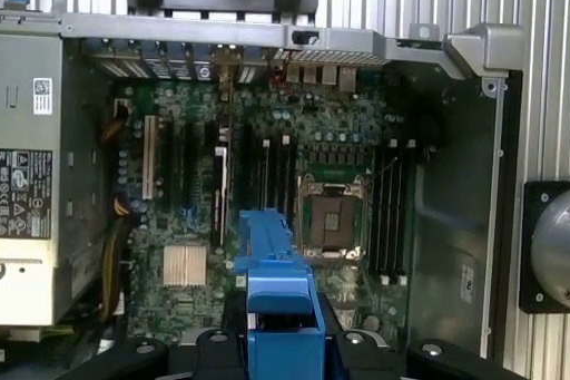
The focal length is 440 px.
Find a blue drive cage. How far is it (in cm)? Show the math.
Position in the image: (286, 327)
Endpoints: (248, 321), (321, 312)
Apparent size = sqrt((321 - 248)**2 + (321 - 312)**2) = 74 px
Actual size ~ 2.0 cm
Depth = focal length * actual size / apparent size = 440 * 2.0 / 74 = 11.9 cm
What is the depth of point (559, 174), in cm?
51.9
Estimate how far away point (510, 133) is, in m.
0.331
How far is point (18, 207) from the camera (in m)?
0.312
